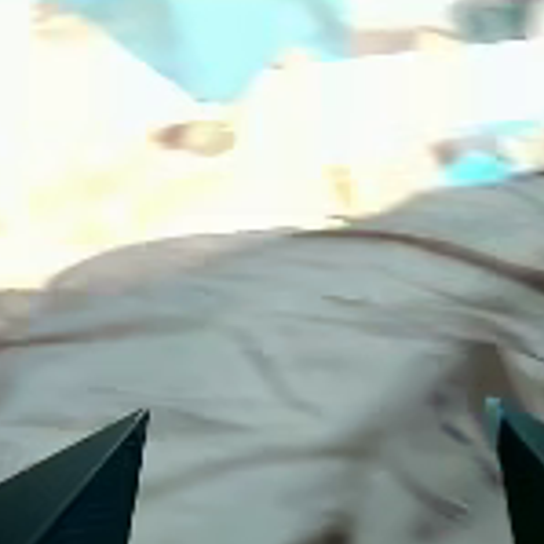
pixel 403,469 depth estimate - 0.398 meters
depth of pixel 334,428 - 0.407 meters
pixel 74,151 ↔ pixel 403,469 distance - 0.215 meters
